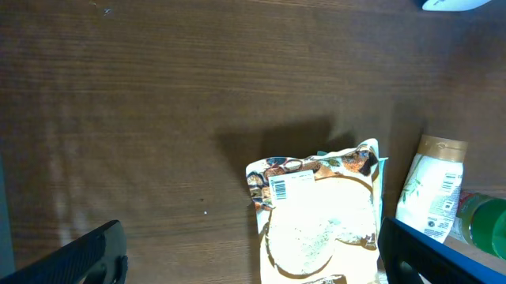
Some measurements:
<question>Viewed from the camera, which direction does the small barcode at 280,188 move if it trades places with the gold cap at 443,149: left or right? Return JSON.</question>
<answer>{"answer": "right"}</answer>
<question>To put a marker next to the gold cap at 443,149 on the side nearest the small barcode at 280,188, should it go on the right or left of the gold cap at 443,149 in the photo? Return JSON.</question>
<answer>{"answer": "left"}</answer>
